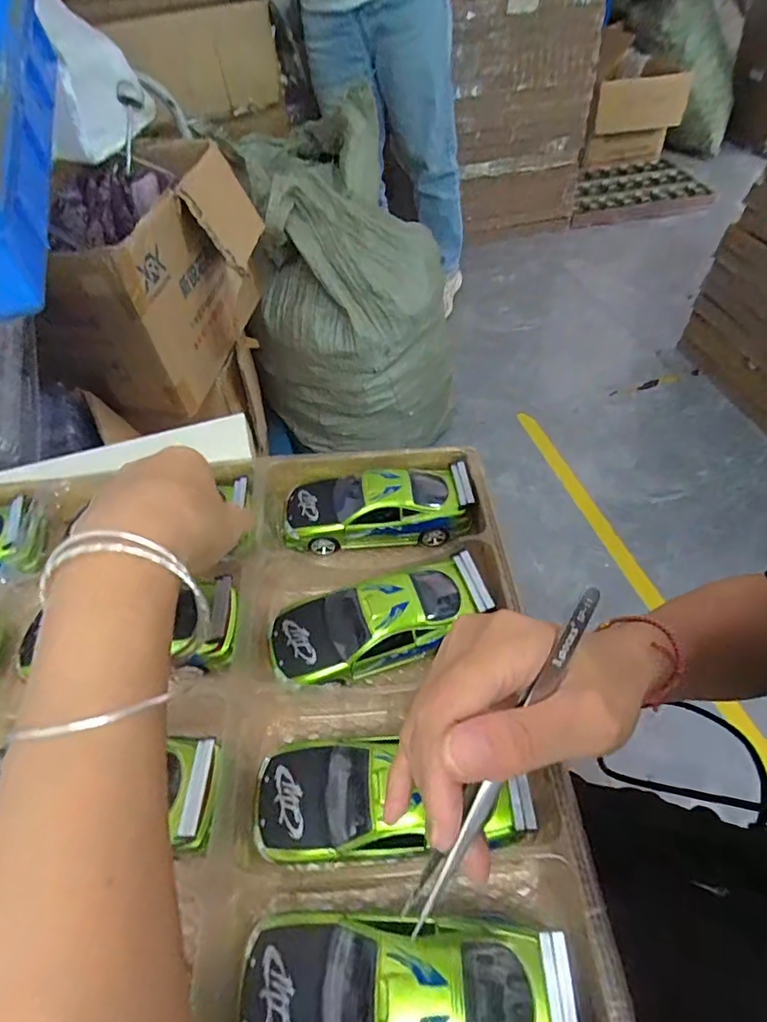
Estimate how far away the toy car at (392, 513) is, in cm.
35.9
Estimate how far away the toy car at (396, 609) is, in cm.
30.1
